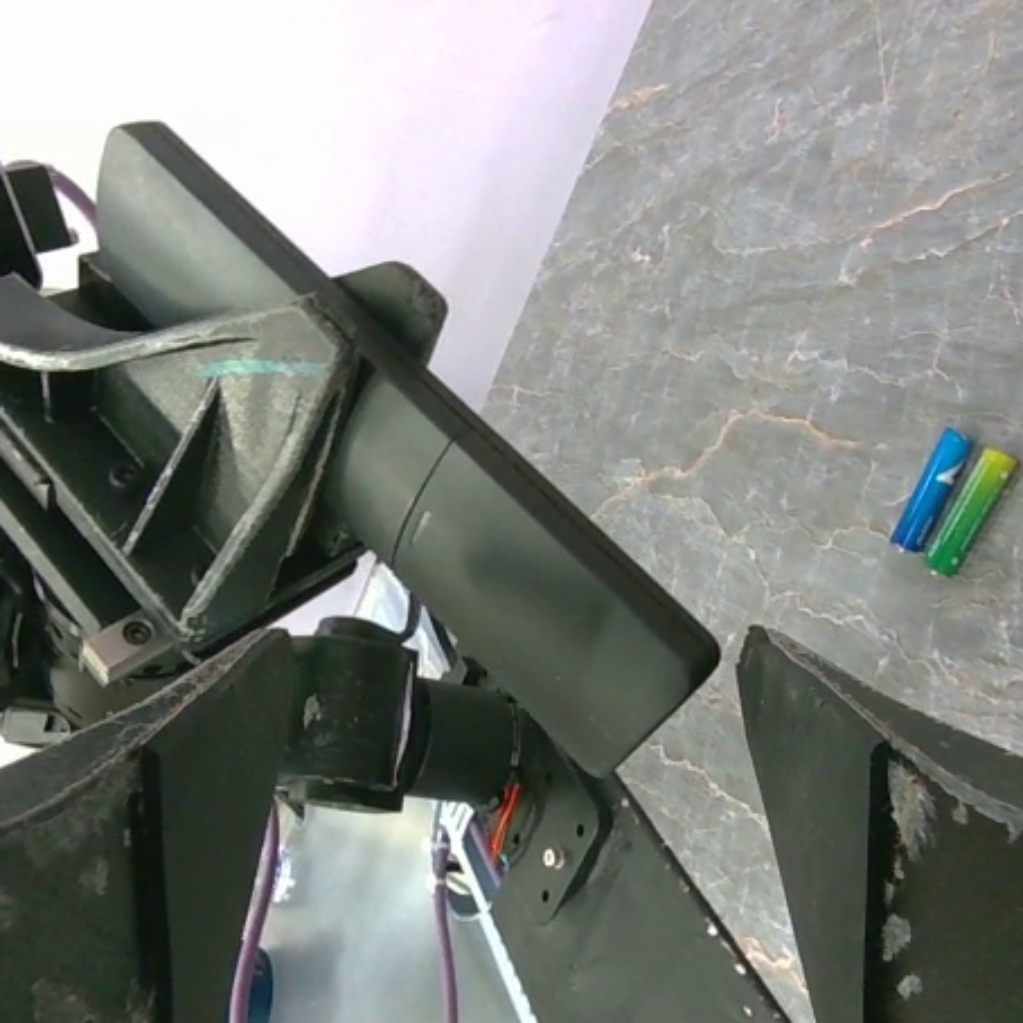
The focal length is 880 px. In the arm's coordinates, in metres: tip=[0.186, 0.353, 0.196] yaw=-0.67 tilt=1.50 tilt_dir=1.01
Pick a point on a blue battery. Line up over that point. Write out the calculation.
Blue battery: at (952, 451)
Spot straight below the gripper: (519, 651)
Offset right in the image ≈ -0.002 m
Offset up in the image ≈ 0.115 m
Image right, in the arm's axes = (cos(yaw), sin(yaw)) = (cos(-0.67), sin(-0.67)) = (0.784, -0.621)
Image up, in the arm's axes = (-sin(yaw), cos(yaw)) = (0.621, 0.784)
Move = offset right × image right + offset up × image up = -0.002 × (0.784, -0.621) + 0.115 × (0.621, 0.784) = (0.070, 0.091) m
New position = tip + move = (0.186, 0.353) + (0.070, 0.091) = (0.256, 0.444) m
Distance to move = √(0.070² + 0.091²) = 0.115 m
Lined up already (within 0.02 m)? 0.115 ≥ 0.02, so no
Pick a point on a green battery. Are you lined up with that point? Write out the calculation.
Green battery: at (992, 472)
Spot straight below the gripper: (519, 651)
Offset right in the image ≈ 0.009 m
Offset up in the image ≈ 0.100 m
Image right, in the arm's axes = (cos(yaw), sin(yaw)) = (cos(-0.67), sin(-0.67)) = (0.784, -0.621)
Image up, in the arm's axes = (-sin(yaw), cos(yaw)) = (0.621, 0.784)
Move = offset right × image right + offset up × image up = 0.009 × (0.784, -0.621) + 0.100 × (0.621, 0.784) = (0.069, 0.073) m
New position = tip + move = (0.186, 0.353) + (0.069, 0.073) = (0.255, 0.426) m
Distance to move = √(0.069² + 0.073²) = 0.100 m
Lined up (within 0.02 m)? 0.100 ≥ 0.02, so no
